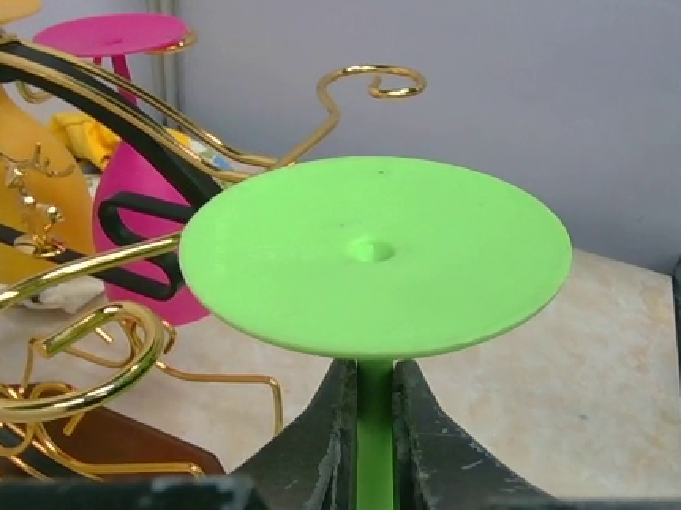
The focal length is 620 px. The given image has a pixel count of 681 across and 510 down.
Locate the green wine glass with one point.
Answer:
(376,258)

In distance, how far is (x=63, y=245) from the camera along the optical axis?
28.2 cm

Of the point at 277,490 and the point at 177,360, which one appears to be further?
the point at 177,360

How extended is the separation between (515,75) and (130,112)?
0.594m

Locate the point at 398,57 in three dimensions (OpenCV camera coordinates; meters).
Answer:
(0.072, -0.240, 0.766)

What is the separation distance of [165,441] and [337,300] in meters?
0.370

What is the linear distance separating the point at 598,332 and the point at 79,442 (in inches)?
18.61

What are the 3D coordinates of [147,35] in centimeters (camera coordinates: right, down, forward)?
(-9.8, -11.2, 32.8)

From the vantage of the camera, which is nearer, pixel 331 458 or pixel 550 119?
pixel 331 458

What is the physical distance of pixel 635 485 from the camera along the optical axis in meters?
0.446

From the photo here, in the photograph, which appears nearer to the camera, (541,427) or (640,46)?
(541,427)

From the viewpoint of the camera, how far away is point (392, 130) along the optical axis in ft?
2.680

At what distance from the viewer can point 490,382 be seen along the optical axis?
52.6 cm

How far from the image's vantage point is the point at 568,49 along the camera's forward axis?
0.688 m

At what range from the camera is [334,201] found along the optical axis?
0.134 metres

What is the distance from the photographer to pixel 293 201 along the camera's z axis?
0.135m

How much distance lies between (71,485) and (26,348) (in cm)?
53.2

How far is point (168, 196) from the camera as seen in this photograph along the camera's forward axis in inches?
13.59
